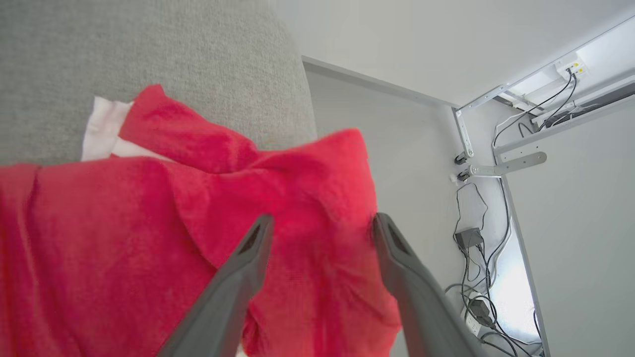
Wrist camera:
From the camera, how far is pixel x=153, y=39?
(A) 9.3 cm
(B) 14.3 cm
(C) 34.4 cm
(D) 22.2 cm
D
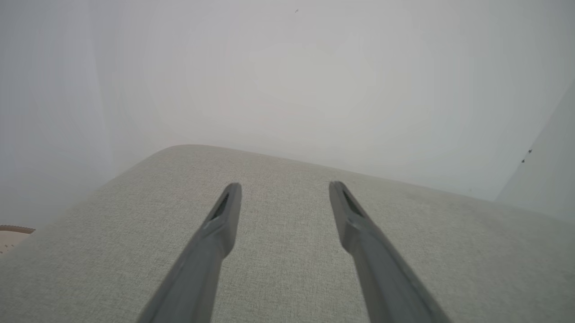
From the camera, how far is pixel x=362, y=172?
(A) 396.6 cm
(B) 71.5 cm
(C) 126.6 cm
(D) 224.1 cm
B
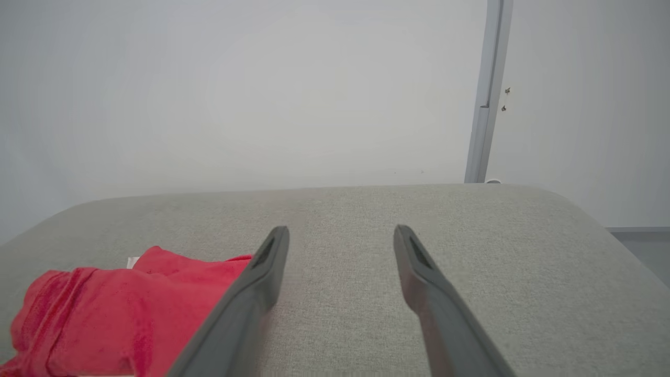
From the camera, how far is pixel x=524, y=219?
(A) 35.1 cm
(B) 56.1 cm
A
